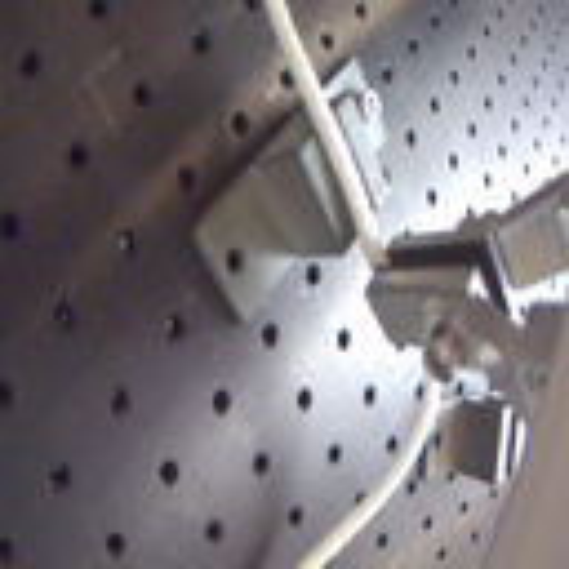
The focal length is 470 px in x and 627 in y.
From the lens, the spot at 268,33 is about 0.156 meters away.
The distance between the lens and the spot at 255,291 is 0.152 meters.
The range from the camera to the grey fixture at 273,197 is 0.153 meters.
